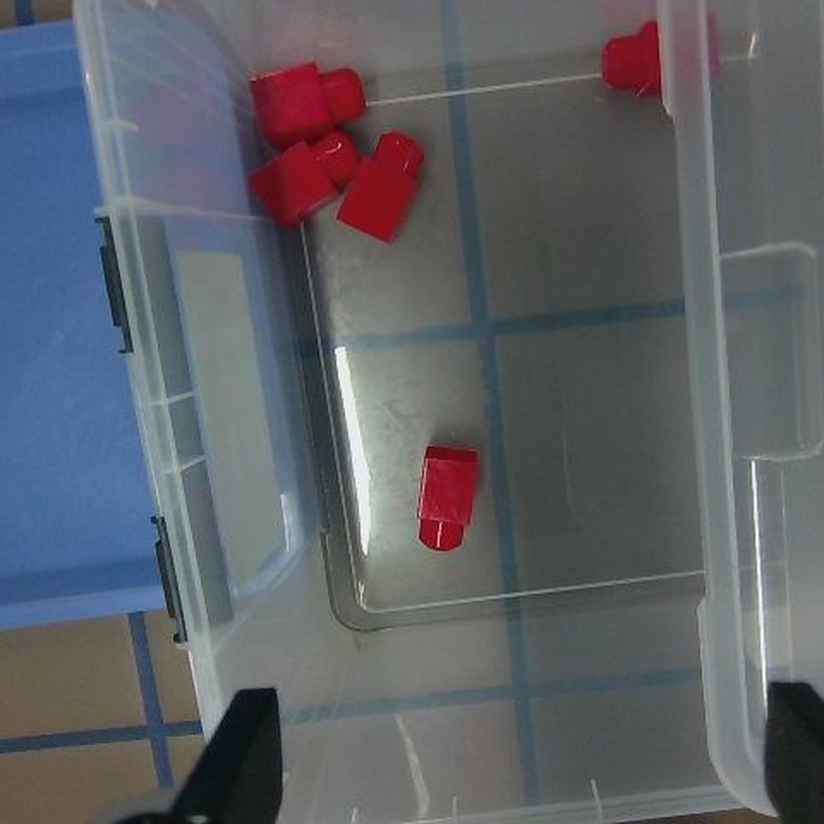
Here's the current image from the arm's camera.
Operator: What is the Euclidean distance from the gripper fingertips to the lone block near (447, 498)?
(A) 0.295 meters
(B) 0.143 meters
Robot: A
